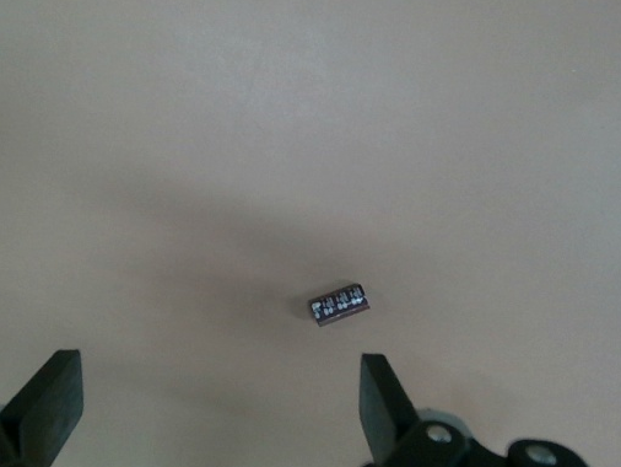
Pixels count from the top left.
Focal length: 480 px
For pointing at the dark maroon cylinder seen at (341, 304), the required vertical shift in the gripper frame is down.
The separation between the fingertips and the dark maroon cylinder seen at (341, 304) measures 0.384 metres.
